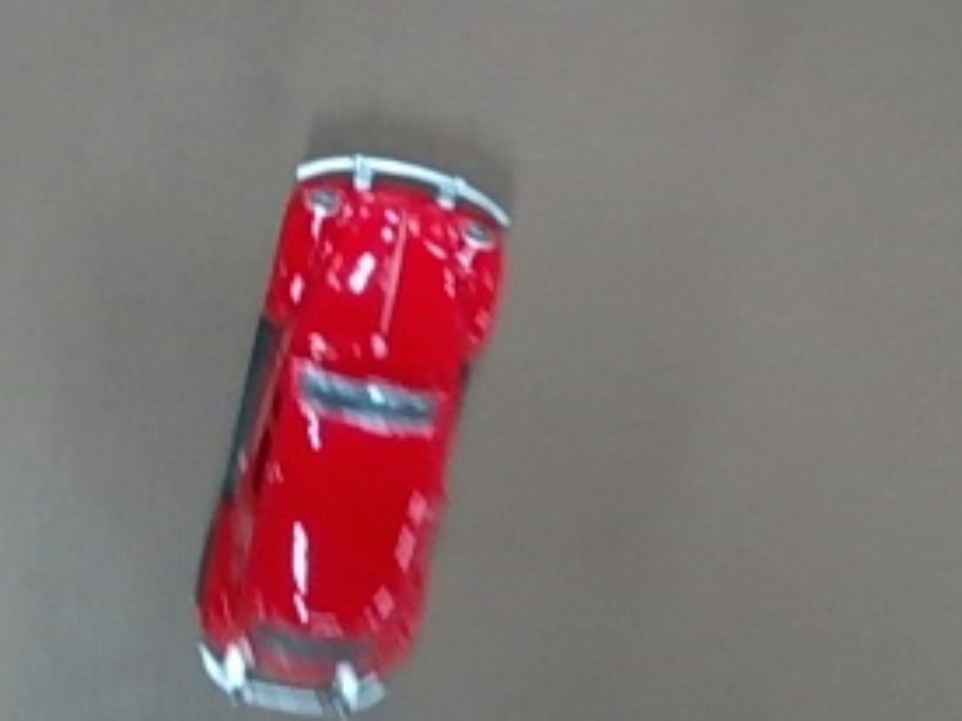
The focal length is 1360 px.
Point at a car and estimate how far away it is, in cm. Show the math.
Location: (383, 295)
Edges: (239, 412), (446, 462)
Size in pixels = √((446 - 239)² + (462 - 412)²) = 213 px
Actual size ≈ 4.3 cm
Depth = focal length × actual size / size in pixels = 1360 × 4.3 / 213 = 27.5 cm
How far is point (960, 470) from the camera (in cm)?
30.9
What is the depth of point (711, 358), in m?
0.296
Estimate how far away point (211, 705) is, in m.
0.297
